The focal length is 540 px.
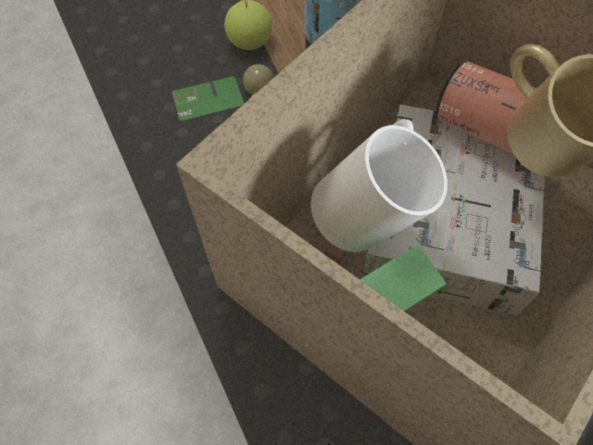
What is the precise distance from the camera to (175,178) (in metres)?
0.65

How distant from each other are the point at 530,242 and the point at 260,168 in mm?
272

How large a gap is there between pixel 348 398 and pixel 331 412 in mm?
21

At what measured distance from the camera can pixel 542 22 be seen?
21.93 inches

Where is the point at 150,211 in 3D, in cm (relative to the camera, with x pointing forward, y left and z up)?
(62.5, 16.9, 1.2)

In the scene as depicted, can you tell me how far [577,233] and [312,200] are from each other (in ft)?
1.02

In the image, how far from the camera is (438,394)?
1.182ft

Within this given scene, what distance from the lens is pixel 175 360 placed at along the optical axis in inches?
45.50

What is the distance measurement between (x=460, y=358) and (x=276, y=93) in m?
0.24

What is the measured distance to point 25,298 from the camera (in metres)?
1.23

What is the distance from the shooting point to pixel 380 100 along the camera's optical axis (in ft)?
2.05

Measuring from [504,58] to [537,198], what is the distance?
0.17 metres

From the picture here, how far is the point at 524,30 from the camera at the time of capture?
0.58m

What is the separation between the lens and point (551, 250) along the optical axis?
590mm

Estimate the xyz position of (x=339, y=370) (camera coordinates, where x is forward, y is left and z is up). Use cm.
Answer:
(48.5, -3.8, -13.2)

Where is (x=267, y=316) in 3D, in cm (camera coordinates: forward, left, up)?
(52.3, 2.8, -9.1)

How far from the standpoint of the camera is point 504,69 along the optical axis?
0.63 meters

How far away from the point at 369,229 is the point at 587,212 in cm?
30.8
